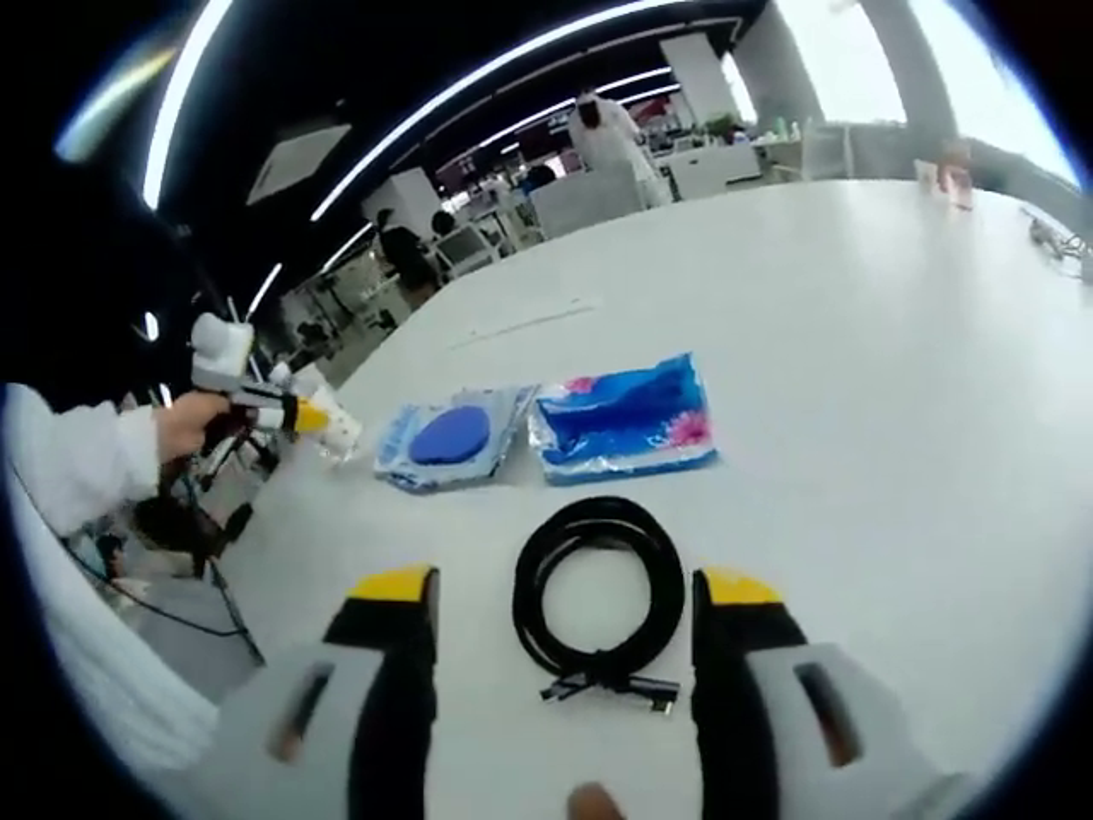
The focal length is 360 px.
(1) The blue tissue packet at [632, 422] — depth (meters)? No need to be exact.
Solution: 0.26 meters
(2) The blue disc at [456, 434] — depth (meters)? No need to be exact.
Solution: 0.36 meters
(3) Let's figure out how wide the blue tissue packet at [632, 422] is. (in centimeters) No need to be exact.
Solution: 13 centimeters
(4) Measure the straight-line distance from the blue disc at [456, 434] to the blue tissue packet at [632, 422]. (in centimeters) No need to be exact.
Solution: 19 centimeters
